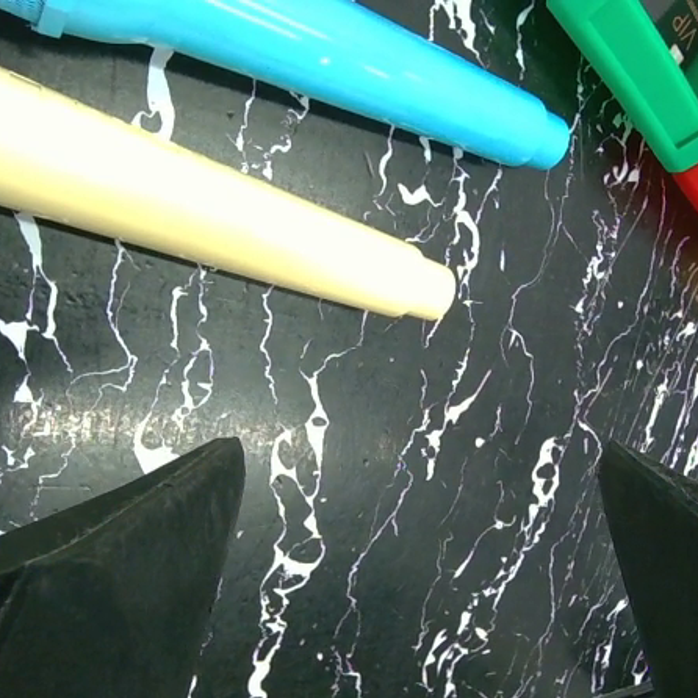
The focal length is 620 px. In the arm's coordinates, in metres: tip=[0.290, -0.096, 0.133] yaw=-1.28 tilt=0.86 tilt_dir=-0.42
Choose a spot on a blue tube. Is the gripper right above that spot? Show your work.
Blue tube: at (331, 50)
Where the gripper would land: (239, 363)
Error right in the image ≈ 0.023 m
Error up in the image ≈ 0.109 m
Image right, in the arm's axes = (cos(yaw), sin(yaw)) = (cos(-1.28), sin(-1.28)) = (0.287, -0.958)
Image up, in the arm's axes = (-sin(yaw), cos(yaw)) = (0.958, 0.287)
Move = error right × image right + error up × image up = 0.023 × (0.287, -0.958) + 0.109 × (0.958, 0.287) = (0.111, 0.009) m
Goal = tip + move = (0.290, -0.096) + (0.111, 0.009) = (0.401, -0.087) m
Length of the move = √(0.111² + 0.009²) = 0.111 m
Lined up (within 0.02 m)? 0.111 ≥ 0.02, so no
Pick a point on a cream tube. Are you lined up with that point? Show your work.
Cream tube: at (21, 147)
Where the gripper would land: (239, 363)
Error right in the image ≈ -0.066 m
Error up in the image ≈ 0.073 m
Image right, in the arm's axes = (cos(yaw), sin(yaw)) = (cos(-1.28), sin(-1.28)) = (0.287, -0.958)
Image up, in the arm's axes = (-sin(yaw), cos(yaw)) = (0.958, 0.287)
Move = error right × image right + error up × image up = -0.066 × (0.287, -0.958) + 0.073 × (0.958, 0.287) = (0.051, 0.084) m
Goal = tip + move = (0.290, -0.096) + (0.051, 0.084) = (0.341, -0.012) m
Length of the move = √(0.051² + 0.084²) = 0.098 m
Lined up (within 0.02 m)? 0.098 ≥ 0.02, so no
